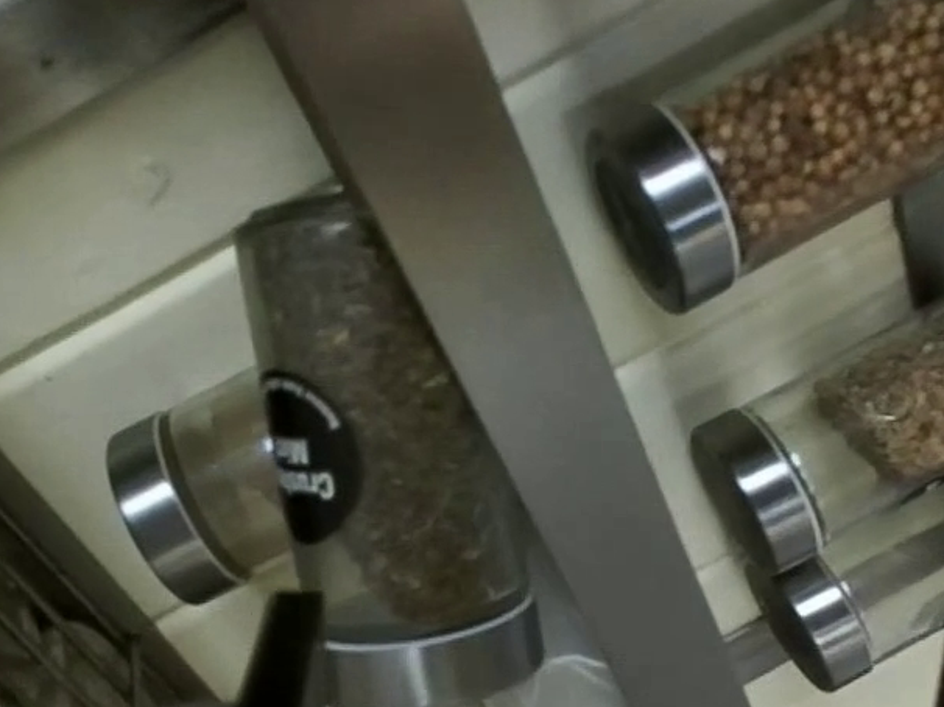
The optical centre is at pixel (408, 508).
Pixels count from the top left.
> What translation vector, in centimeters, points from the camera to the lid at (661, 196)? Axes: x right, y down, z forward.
(5.0, -6.2, 22.7)
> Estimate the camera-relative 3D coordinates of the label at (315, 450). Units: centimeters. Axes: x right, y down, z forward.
(-1.6, -1.0, 19.5)
